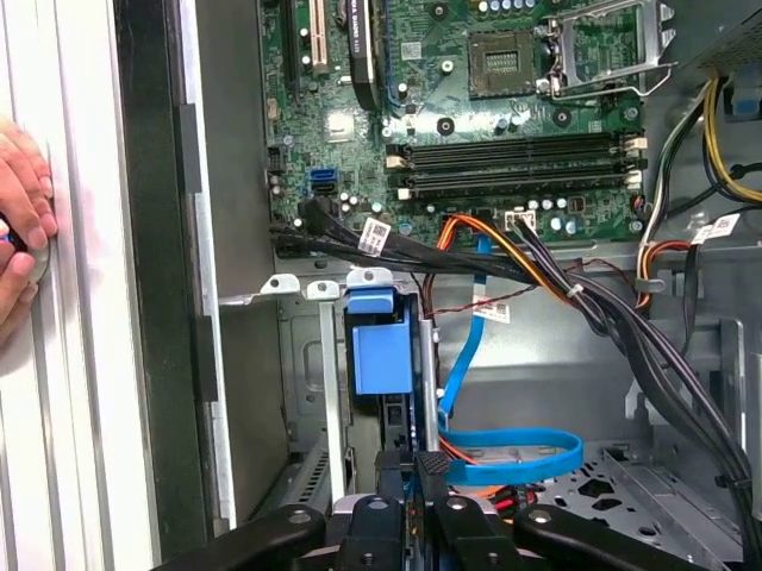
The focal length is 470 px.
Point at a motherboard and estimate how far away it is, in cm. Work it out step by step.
Location: (413, 113)
Opposite edges: (267, 121), (642, 121)
Size in pixels = 642 − 267 = 375 px
Physical size ≈ 24.6 cm
Distance = focal length × physical size ÷ size in pixels = 470 × 24.6 ÷ 375 = 30.8 cm
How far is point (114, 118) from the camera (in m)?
0.348
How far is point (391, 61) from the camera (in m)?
0.313
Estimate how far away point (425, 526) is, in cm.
12.2
